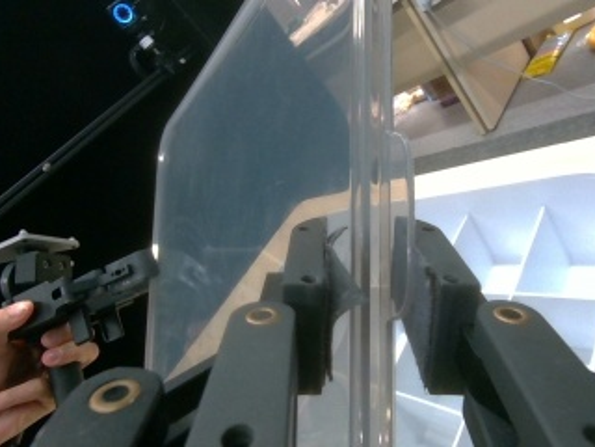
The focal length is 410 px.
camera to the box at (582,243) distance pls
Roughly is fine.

about 258 mm

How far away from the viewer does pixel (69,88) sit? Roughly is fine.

about 1224 mm

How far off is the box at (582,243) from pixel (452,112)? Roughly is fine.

about 1944 mm

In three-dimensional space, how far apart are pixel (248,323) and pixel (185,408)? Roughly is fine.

about 16 mm

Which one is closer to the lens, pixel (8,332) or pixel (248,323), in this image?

pixel (248,323)

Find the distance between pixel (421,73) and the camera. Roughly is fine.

about 1655 mm

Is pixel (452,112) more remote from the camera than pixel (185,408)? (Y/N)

Y

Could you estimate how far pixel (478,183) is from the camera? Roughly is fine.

about 415 mm

